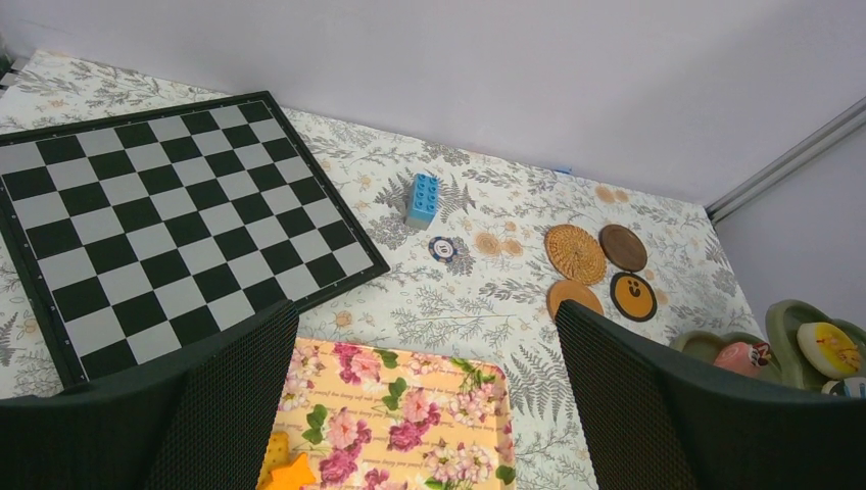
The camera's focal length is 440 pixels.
[request] If depth keying removed only the more distant of the poker chip seen at <440, 247> and the yellow square cracker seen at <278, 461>, would the yellow square cracker stay in the picture?
(a) yes
(b) no
[reply] a
[request] Quick one: tapping the poker chip seen at <440, 247> to move it farther from the yellow square cracker. right or left side, as seen in the image?
(a) left
(b) right
[reply] a
[request] Suppose the robot picks up the yellow square cracker, then the poker chip seen at <440, 247>. Which way does its hand move between the picks, right or left?
(a) right
(b) left
[reply] a
[request] Which fits the blank to make this true, farther from or closer to: 'the poker chip seen at <440, 247> is ___ the camera than the yellow square cracker'?
(a) closer to
(b) farther from
[reply] b
